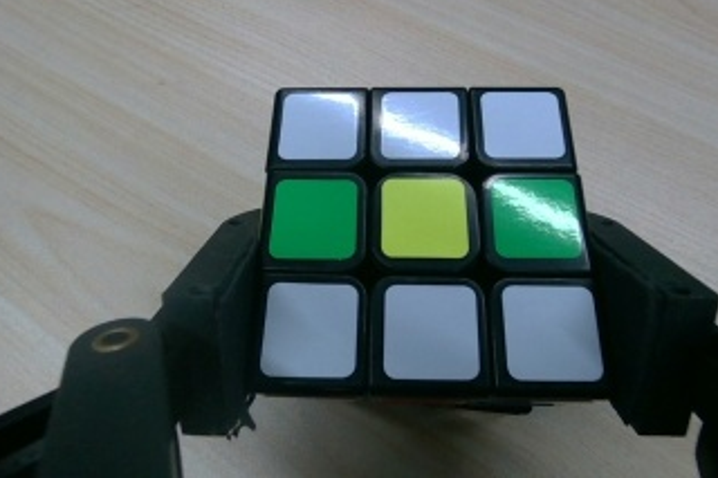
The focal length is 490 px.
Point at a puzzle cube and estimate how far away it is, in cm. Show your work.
Pixel: (434, 241)
Opposite edges: (261, 244), (586, 244)
Apparent size = 586 - 261 = 325 px
True size ~ 5.0 cm
Depth = focal length * true size / apparent size = 490 * 5.0 / 325 = 7.5 cm
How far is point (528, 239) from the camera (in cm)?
7.4
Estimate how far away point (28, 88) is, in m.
0.166
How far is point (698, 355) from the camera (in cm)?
6.4
